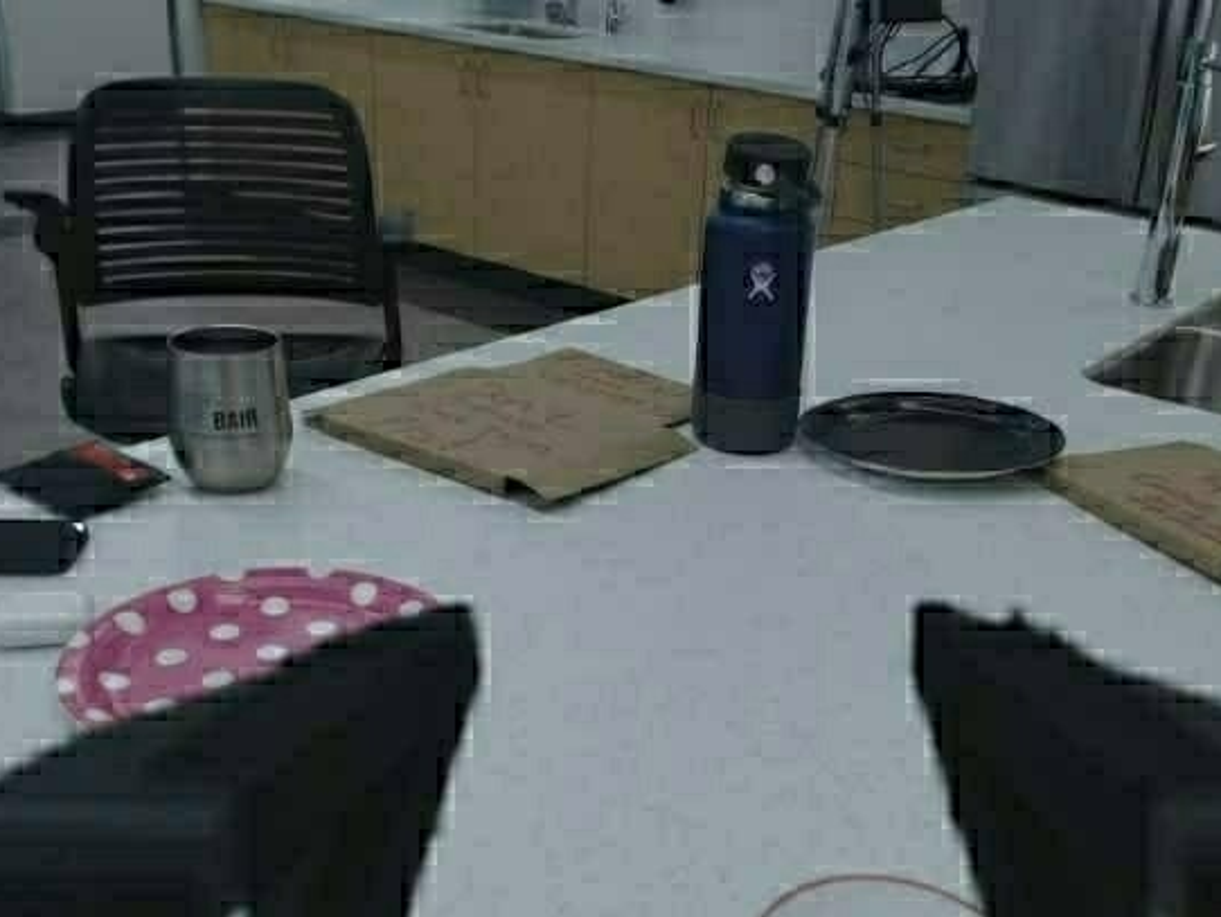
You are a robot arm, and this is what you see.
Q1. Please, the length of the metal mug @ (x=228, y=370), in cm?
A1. 11.3 centimetres

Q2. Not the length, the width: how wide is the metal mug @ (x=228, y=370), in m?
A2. 0.076 metres

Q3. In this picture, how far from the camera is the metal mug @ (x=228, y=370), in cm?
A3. 99.3 centimetres

